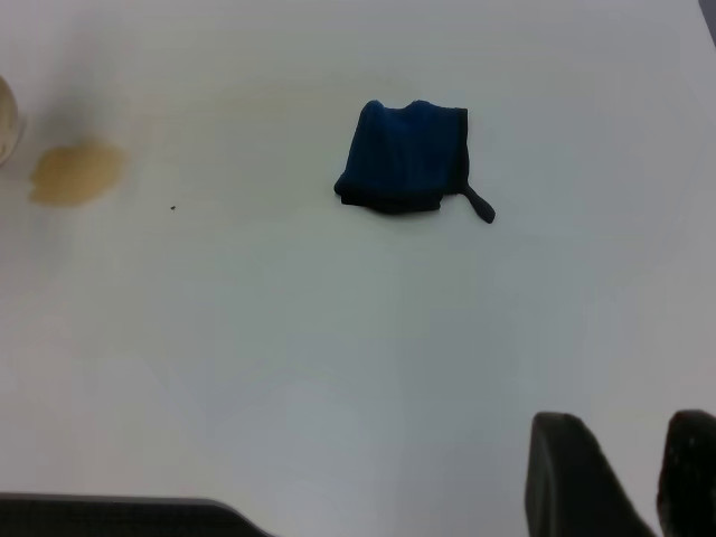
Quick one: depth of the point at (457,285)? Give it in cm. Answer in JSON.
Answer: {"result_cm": 54.5}
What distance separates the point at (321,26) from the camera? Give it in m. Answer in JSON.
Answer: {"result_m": 0.715}
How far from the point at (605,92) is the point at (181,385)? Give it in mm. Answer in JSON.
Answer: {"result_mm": 477}
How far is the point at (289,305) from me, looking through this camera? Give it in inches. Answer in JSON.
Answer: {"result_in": 21.1}
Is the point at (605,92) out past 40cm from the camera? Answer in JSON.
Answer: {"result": true}
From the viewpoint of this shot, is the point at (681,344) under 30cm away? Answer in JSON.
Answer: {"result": false}
